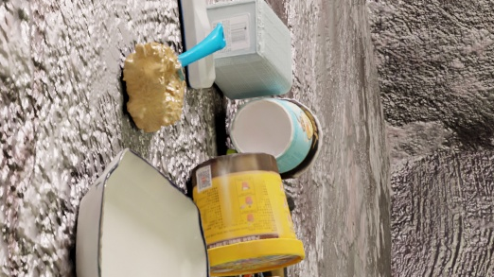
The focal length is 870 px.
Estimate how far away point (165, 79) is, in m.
0.837
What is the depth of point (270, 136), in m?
1.030
